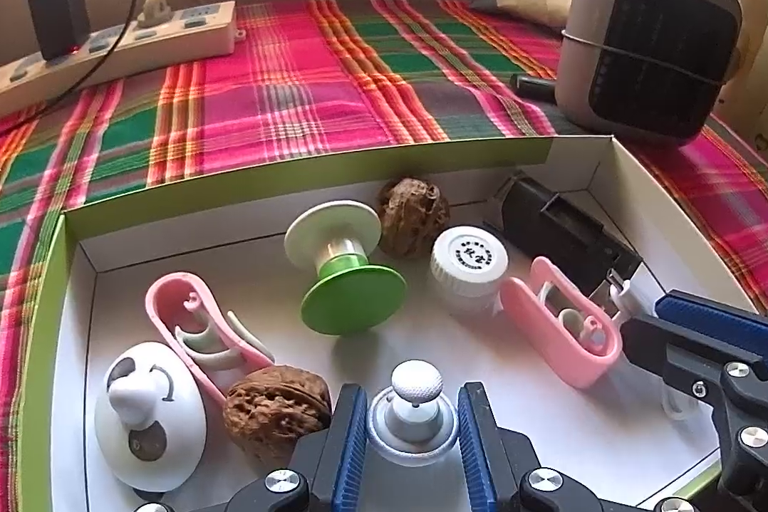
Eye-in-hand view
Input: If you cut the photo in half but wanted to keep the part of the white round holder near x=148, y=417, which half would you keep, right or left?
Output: left
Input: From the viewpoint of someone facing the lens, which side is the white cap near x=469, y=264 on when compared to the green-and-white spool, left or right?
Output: left
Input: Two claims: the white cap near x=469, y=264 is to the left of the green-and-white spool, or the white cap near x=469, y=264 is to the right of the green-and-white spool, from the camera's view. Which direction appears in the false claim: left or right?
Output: left
